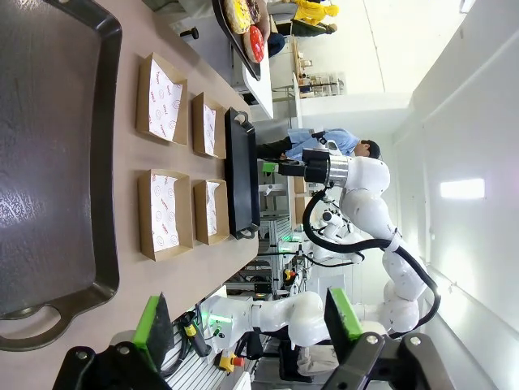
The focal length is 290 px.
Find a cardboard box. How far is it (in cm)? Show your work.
Pixel: (182, 184)
Opposite edges: (163, 170), (167, 258)
Apparent span = √((167 − 163)² + (258 − 170)²) = 88 px
Real span ≈ 15.9 cm
Distance from the camera = focal length × real span / apparent span = 290 × 15.9 / 88 = 52.4 cm
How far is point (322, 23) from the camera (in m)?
4.386
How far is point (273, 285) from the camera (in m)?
2.467
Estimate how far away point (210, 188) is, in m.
0.704
